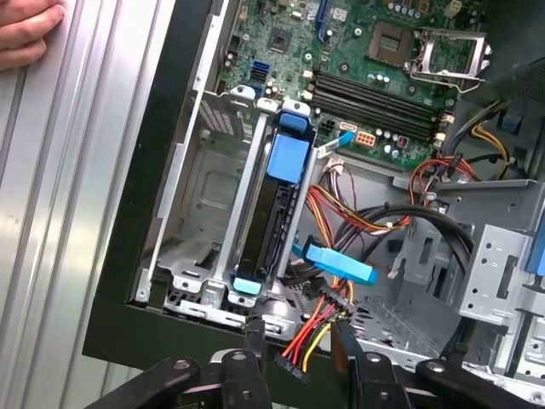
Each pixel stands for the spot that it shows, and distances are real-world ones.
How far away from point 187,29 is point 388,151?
0.234 m

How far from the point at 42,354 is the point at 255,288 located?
0.302 m

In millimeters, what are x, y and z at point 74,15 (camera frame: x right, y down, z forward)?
(-207, -202, 348)

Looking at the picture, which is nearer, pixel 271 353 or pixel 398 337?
pixel 271 353

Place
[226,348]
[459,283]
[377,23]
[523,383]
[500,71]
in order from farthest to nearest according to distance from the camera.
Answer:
[377,23], [500,71], [459,283], [523,383], [226,348]

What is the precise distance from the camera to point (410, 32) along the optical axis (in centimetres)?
34.8

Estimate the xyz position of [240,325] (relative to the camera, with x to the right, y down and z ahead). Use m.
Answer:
(-0.019, 0.069, 0.200)

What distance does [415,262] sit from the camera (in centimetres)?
31.7

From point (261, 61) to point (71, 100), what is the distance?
0.203m

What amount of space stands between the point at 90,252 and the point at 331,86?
307 mm

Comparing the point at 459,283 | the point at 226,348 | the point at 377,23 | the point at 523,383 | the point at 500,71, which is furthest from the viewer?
the point at 377,23

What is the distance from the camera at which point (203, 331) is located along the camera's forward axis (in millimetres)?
193

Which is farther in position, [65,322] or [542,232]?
[65,322]

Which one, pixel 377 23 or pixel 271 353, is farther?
pixel 377 23

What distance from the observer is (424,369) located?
105 mm

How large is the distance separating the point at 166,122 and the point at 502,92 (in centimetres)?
32.9

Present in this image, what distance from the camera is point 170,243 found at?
32.8 cm

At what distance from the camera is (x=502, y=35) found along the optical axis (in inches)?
12.57

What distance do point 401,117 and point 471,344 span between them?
0.221 meters

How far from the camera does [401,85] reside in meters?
0.352

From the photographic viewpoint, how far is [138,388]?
3.50 inches

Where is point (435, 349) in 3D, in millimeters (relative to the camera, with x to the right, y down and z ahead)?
(129, 111, 264)

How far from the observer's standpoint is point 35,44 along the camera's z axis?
33.2 centimetres
